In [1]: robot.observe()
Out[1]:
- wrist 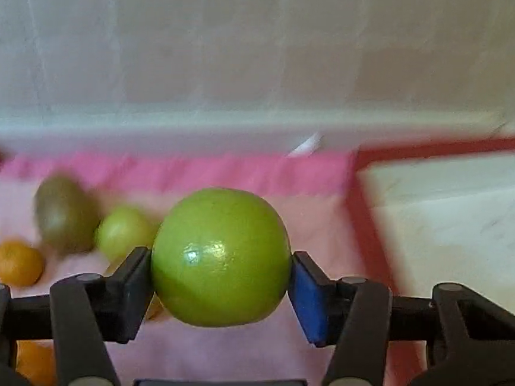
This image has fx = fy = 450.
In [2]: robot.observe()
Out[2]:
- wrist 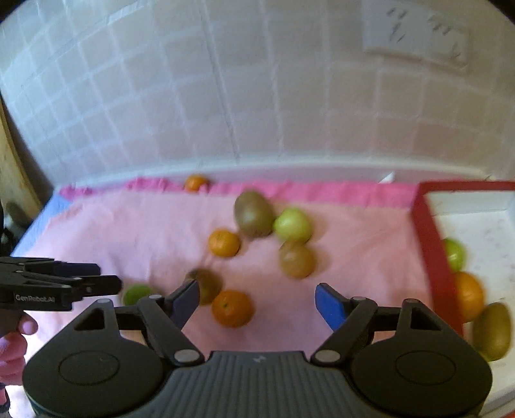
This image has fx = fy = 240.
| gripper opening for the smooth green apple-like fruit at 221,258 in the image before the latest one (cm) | 4 |
